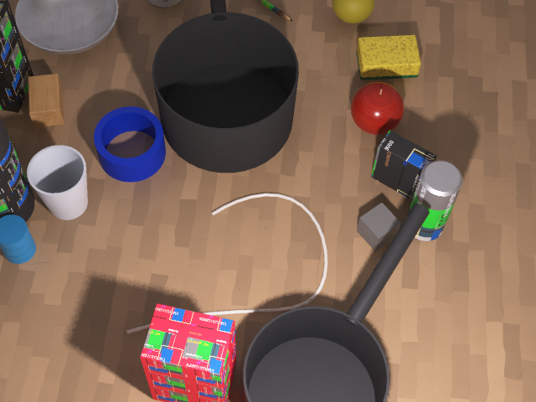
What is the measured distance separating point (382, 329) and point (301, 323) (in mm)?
120

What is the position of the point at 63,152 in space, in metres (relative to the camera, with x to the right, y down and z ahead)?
(-0.273, -0.064, 1.212)

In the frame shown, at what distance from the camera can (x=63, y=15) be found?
142.1cm

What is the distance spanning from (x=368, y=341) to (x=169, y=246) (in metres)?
0.310

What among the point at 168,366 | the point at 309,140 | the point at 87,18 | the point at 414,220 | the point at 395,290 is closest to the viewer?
the point at 168,366

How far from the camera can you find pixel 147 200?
49.96 inches

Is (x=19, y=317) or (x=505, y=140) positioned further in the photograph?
(x=505, y=140)

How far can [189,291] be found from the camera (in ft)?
3.950

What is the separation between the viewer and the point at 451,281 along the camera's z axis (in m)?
1.218

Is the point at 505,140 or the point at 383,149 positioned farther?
the point at 505,140

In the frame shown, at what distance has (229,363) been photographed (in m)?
1.063

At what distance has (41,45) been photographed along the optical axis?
4.511 ft

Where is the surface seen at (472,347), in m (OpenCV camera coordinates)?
(0.264, 0.190, 1.173)

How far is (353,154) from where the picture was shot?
1312 mm

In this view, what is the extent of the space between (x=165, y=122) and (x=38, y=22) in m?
0.308

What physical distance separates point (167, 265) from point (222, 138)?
0.186m

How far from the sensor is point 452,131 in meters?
1.335

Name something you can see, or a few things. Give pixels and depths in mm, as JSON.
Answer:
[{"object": "cube", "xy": [378, 226], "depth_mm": 1212}]
